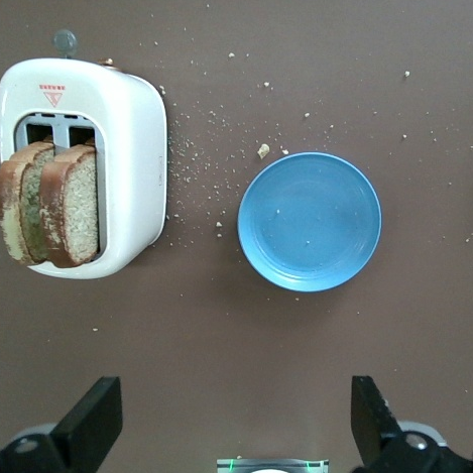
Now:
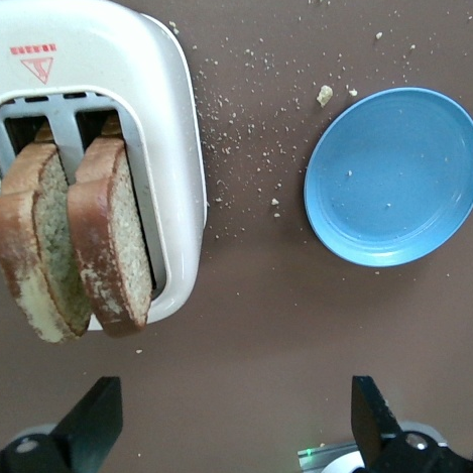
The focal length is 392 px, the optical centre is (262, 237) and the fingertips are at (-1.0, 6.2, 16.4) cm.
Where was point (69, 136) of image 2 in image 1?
[62, 140]
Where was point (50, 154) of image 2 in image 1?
[47, 148]
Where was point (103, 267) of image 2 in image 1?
[53, 209]
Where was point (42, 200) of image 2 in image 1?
[32, 170]
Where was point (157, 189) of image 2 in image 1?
[109, 183]
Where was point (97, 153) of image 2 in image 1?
[73, 150]
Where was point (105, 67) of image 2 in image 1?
[91, 103]
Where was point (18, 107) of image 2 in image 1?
[36, 118]
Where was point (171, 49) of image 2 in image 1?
[149, 102]
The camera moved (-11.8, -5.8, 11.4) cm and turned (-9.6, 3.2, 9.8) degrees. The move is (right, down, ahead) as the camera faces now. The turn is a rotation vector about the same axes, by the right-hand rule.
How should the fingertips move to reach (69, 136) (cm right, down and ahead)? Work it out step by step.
In image 1: (62, 140)
Lens distortion: small
Without the rotation = (62, 140) rotated by (9.6, -3.2, -9.8) degrees = (1, 104)
Parallax in x = 1 - 69 = -68 px
Pixels from centre = 1 - 262 = -261 px
Depth = (focal length · move right - pixels from centre · move ahead) / parallax = (392 · (-11.8) - (-261) · 11.4) / (-68) = (-4625.6 - (-2975.4)) / (-68) = -1650.2 / (-68) = 24.3 cm
Right of the camera = (x - centre x) · depth / focal length = (69 - 262) · 24.3 / 392 = -12.0 cm
Down from the camera = (y - centre y) · depth / focal length = (136 - 237) · 24.3 / 392 = -6.3 cm
From the fingertips = (right, down, depth) - fingertips = (-12.0, -6.3, 24.3) - (-1.0, 6.2, 16.4) = (-11.0, -12.5, 7.9) cm
If I closed now, would that point be between the fingertips? no
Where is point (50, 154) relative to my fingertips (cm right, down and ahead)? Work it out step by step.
In image 1: (47, 148)
Lens distortion: small
Without the rotation = (47, 148) rotated by (9.6, -3.2, -9.8) degrees = (-13, 115)
Parallax in x = -13 - 50 = -63 px
Pixels from centre = -13 - 262 = -275 px
Depth = (focal length · move right - pixels from centre · move ahead) / parallax = (392 · (-11.8) - (-275) · 11.4) / (-63) = (-4625.6 - (-3135)) / (-63) = -1490.6 / (-63) = 23.7 cm
Right of the camera ≈ -13.0 cm
Down from the camera ≈ -5.1 cm
From the fingertips = (right, down, depth) - fingertips = (-13.0, -5.1, 23.7) - (-1.0, 6.2, 16.4) = (-12.0, -11.3, 7.3) cm
If I closed now, would that point be between the fingertips? no
